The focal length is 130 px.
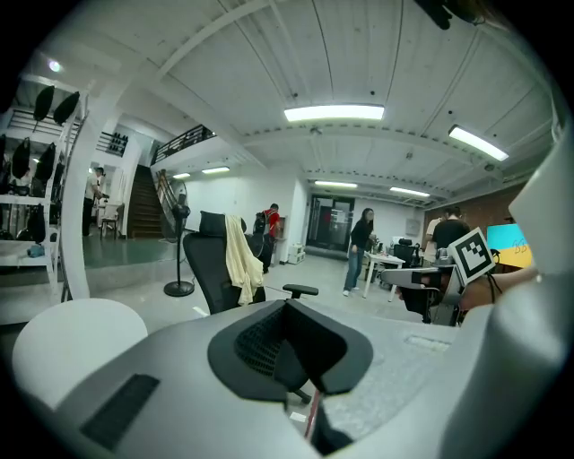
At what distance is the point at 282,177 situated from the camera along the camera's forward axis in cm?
358.1

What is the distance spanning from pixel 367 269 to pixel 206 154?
5416 millimetres

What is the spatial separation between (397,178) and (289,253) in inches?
154.87

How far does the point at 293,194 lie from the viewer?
11.462 ft

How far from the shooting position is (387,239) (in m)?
4.607

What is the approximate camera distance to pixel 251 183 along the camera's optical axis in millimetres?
3875

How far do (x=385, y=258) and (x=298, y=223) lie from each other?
2.675 m

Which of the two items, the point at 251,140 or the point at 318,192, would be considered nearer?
the point at 251,140

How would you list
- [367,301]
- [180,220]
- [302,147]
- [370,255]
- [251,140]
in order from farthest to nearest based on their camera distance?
[302,147], [251,140], [370,255], [367,301], [180,220]

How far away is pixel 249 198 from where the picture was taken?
3.870m

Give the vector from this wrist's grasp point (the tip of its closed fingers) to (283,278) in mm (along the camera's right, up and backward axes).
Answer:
(-58, -951, -2585)

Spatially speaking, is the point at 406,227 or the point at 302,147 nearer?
the point at 302,147

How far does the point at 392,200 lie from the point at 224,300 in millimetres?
6068

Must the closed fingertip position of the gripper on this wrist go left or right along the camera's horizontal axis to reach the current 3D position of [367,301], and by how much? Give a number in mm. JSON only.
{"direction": "right", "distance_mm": 1376}

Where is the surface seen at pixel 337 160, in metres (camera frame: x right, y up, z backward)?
(1.297, 1.768, -3.066)

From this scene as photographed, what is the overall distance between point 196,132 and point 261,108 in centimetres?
336.2

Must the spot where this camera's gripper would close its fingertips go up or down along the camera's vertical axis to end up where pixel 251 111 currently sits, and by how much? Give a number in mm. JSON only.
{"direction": "up", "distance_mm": 2051}

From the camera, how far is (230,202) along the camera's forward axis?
4098 millimetres

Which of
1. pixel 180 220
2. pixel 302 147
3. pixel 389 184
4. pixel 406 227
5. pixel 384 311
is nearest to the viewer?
pixel 180 220

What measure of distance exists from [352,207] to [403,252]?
105.20 inches

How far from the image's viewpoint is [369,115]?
1140mm

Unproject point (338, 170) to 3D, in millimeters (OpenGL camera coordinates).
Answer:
(1544, 1751, -3656)

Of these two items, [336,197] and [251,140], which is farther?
[336,197]

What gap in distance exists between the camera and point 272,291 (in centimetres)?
204.6

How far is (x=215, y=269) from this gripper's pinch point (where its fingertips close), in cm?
71.9

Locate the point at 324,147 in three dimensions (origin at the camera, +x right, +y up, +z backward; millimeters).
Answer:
(835, 1819, -2646)

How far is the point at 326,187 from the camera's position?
4.868 metres
